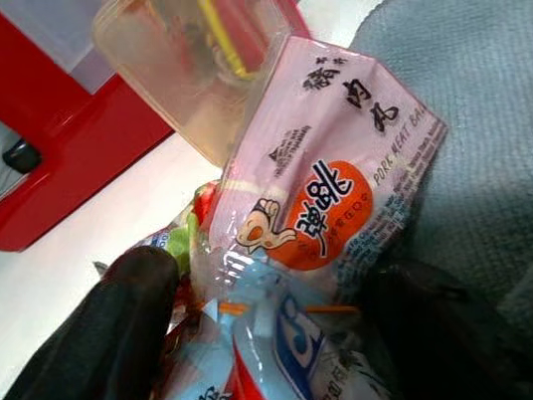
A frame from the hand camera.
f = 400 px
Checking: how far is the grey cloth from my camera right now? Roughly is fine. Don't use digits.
Four inches
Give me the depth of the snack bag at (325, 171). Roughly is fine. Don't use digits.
Three inches
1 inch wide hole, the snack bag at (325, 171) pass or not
No
